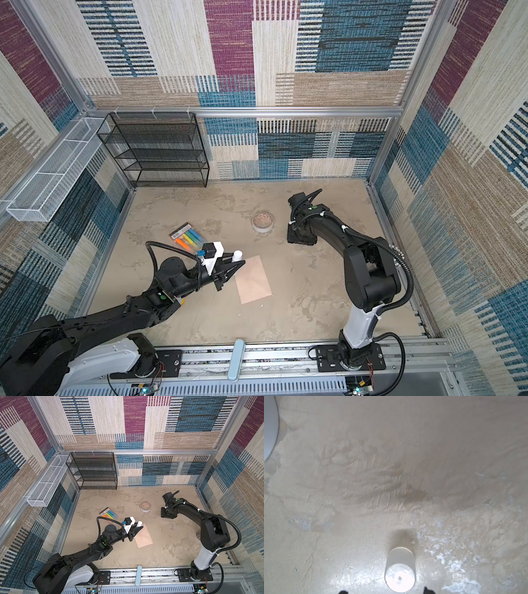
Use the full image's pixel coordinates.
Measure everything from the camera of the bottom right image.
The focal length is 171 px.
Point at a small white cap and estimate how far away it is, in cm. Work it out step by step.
Pixel: (400, 572)
Opposite edges: (384, 569), (415, 569)
Size in pixels = 415 - 384 = 31 px
Real size: about 2.4 cm
Depth = focal length * real size / size in pixels = 171 * 2.4 / 31 = 13.2 cm
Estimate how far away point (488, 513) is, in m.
0.140
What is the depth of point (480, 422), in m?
0.128
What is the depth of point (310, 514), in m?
0.156
